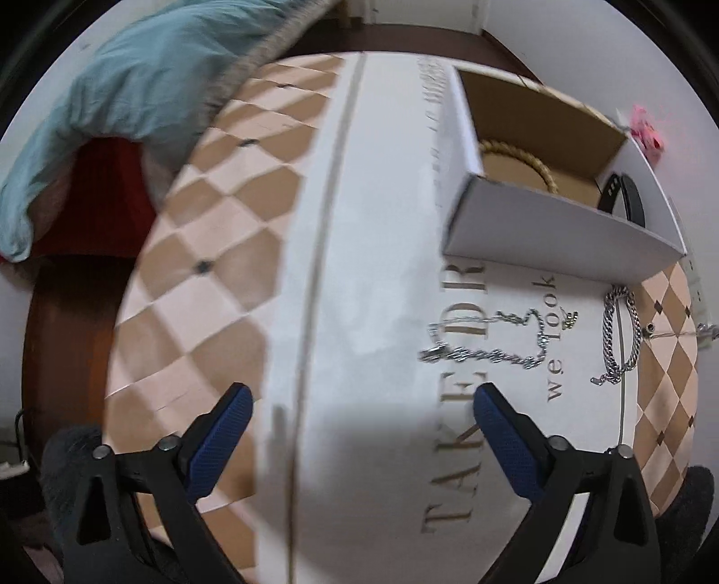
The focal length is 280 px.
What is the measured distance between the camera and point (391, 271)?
0.158m

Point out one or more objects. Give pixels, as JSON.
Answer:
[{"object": "tangled silver chain", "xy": [490, 346]}, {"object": "heavier link bracelet", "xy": [623, 335]}, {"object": "thin chain", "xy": [674, 335]}]

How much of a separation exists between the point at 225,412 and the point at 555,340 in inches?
7.07

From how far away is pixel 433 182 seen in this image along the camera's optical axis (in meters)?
0.178

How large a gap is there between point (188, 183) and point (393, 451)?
0.258 meters

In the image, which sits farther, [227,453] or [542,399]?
[542,399]

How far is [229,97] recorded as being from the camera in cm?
30.9

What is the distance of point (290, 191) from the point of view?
0.179 m

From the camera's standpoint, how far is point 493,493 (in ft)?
0.382

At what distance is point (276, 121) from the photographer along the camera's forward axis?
20.9 centimetres

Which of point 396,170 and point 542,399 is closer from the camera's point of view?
point 542,399

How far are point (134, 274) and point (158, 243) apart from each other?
3.3 cm

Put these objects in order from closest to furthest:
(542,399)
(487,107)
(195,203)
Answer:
1. (542,399)
2. (487,107)
3. (195,203)

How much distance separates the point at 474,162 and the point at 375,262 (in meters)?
0.082

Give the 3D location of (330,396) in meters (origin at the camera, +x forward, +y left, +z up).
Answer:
(0.138, 0.016, -0.047)

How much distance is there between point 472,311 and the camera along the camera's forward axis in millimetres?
149

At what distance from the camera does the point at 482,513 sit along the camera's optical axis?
0.113 metres

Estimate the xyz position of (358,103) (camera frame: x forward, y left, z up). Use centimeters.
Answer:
(21.3, 0.3, 19.3)
